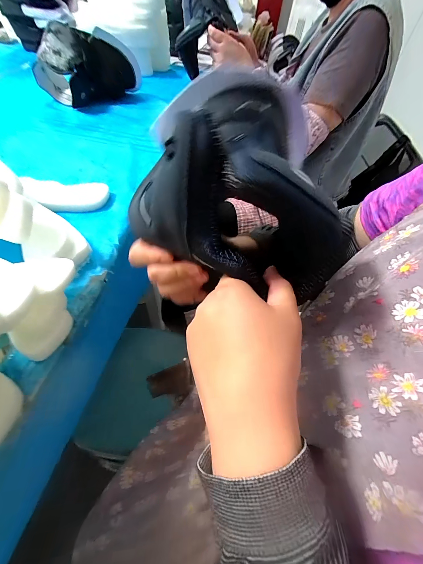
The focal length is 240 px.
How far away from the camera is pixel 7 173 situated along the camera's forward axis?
367mm

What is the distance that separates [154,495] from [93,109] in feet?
3.180

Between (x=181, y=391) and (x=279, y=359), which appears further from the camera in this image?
(x=181, y=391)

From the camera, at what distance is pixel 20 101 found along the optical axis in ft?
2.427

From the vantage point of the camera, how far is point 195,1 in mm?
669

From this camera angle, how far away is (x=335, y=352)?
8.59 inches

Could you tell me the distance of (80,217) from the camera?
0.456 metres

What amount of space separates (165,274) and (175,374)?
1.375ft

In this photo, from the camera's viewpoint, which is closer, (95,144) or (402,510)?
(402,510)

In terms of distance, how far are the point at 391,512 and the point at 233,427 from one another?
110 mm

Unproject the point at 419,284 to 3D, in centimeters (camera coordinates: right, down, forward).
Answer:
(15.4, 0.2, 18.0)

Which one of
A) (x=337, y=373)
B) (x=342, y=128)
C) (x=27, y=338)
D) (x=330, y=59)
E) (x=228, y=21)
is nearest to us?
(x=337, y=373)

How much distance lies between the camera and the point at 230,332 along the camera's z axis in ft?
0.495

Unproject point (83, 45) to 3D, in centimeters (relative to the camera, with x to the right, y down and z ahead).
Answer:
(-34.8, -64.3, 66.0)

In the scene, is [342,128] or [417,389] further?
[342,128]

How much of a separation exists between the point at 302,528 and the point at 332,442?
0.312 ft

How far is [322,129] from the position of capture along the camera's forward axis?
60.0 centimetres

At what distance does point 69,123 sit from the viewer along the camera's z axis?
2.196 ft

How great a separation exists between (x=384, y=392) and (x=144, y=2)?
1.194 metres

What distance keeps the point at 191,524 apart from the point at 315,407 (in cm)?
31.7

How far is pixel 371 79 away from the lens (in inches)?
21.30

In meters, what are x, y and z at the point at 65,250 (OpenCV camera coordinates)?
(-0.218, -0.047, 0.362)

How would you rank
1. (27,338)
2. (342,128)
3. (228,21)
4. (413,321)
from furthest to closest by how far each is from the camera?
(228,21)
(342,128)
(27,338)
(413,321)
